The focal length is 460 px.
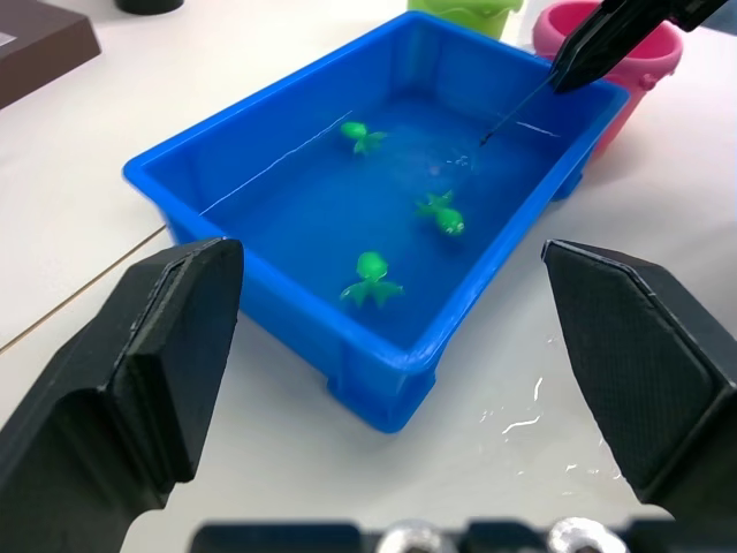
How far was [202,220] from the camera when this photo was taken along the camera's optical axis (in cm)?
21.7

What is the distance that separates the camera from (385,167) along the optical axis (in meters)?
0.34

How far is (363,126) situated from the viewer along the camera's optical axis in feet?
1.20

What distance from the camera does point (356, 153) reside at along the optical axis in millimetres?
353

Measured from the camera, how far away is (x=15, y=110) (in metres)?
0.39

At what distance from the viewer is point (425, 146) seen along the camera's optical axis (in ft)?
1.20

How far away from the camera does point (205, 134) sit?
0.26 m

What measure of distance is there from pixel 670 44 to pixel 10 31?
1.831 feet

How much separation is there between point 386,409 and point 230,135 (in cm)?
18.3

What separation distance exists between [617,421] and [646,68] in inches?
12.98

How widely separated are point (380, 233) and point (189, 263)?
0.763 ft

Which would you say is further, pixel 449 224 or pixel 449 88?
pixel 449 88

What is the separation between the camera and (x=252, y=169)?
0.30 meters

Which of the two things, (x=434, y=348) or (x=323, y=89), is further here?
(x=323, y=89)

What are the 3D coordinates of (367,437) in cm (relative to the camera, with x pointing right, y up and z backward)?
(0.0, -8.4, -23.1)

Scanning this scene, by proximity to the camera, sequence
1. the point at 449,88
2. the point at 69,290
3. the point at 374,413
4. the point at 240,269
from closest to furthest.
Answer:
the point at 240,269, the point at 374,413, the point at 69,290, the point at 449,88

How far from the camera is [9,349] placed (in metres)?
0.25

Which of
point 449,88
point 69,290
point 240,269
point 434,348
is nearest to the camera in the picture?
point 240,269

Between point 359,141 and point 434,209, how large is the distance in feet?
0.30

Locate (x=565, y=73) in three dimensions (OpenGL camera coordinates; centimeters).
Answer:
(12.0, 12.2, -27.2)

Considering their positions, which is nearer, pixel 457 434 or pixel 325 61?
pixel 457 434

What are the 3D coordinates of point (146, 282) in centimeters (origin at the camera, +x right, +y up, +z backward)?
(-3.4, -0.1, -6.8)

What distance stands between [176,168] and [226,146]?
0.116ft
